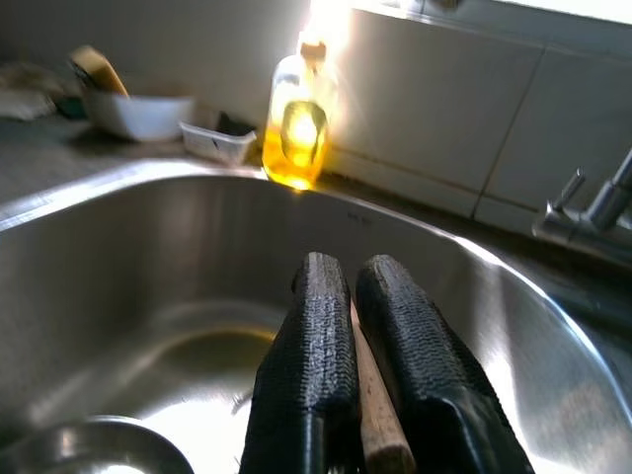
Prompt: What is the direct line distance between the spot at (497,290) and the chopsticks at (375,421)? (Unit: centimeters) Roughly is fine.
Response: 37 centimetres.

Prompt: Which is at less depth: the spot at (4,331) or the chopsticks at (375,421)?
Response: The chopsticks at (375,421).

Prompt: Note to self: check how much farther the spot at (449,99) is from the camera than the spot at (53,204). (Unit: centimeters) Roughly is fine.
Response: 10 centimetres.

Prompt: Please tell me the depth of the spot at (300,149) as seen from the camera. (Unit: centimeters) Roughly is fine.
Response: 44 centimetres.

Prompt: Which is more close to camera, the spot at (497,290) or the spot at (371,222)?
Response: The spot at (497,290).

